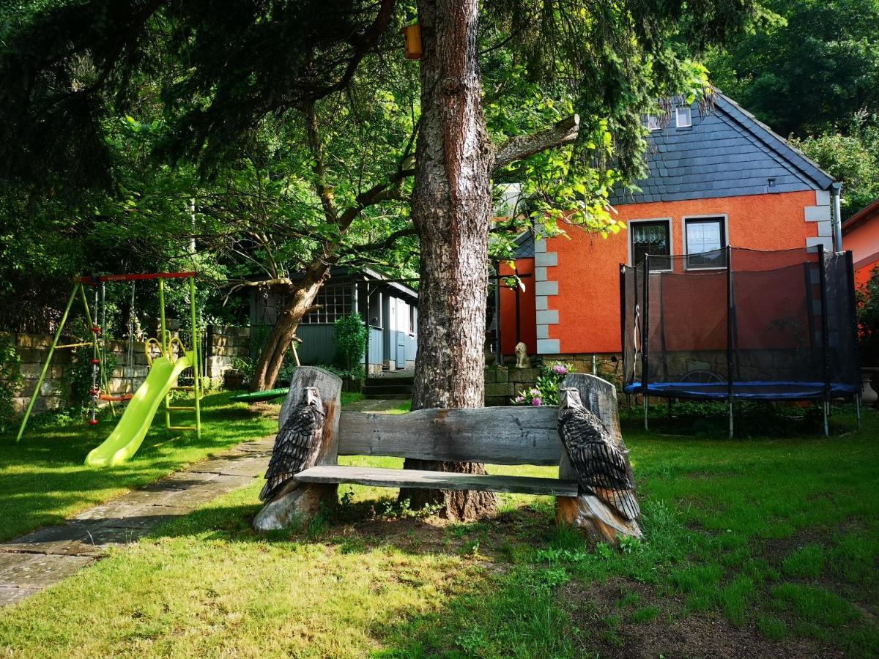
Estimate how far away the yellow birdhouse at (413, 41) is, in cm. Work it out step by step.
Opposite edges: (411, 24), (414, 60)
Actual span ≈ 29.3 cm
Apparent span = √((414 − 411)² + (60 − 24)²) = 36 px
Focal length ≈ 610 px
Depth = focal length × actual span ÷ apparent span = 610 × 29.3 ÷ 36 = 496.5 cm
